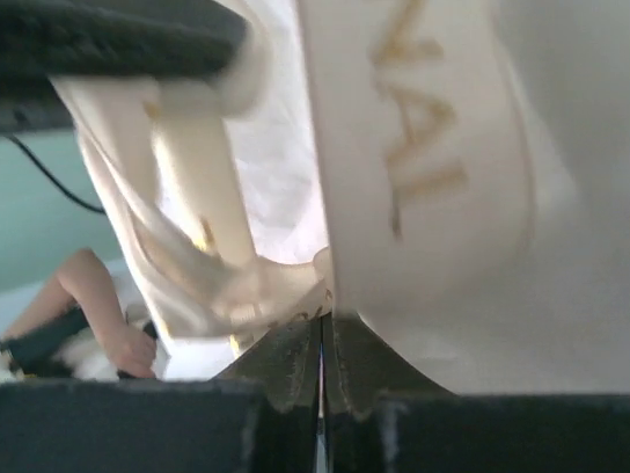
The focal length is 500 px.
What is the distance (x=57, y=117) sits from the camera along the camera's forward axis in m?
0.057

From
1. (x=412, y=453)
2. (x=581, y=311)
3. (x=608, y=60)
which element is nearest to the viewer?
(x=412, y=453)

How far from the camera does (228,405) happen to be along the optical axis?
0.032 metres

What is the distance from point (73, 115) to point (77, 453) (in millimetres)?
41

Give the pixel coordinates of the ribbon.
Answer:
(412, 125)

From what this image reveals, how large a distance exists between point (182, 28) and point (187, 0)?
1.1 centimetres

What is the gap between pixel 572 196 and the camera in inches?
4.17

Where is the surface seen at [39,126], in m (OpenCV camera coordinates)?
(-0.031, -0.012, 0.057)

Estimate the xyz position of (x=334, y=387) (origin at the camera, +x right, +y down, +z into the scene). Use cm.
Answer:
(0.3, 2.2, 7.4)

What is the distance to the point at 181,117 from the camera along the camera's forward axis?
0.069 meters

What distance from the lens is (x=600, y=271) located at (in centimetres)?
10.5

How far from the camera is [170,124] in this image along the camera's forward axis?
6.9 centimetres

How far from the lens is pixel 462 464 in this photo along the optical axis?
0.030m

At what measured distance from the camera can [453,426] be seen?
31 mm

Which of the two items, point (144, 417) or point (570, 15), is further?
point (570, 15)

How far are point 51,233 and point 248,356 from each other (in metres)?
1.908

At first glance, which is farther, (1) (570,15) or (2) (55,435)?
(1) (570,15)
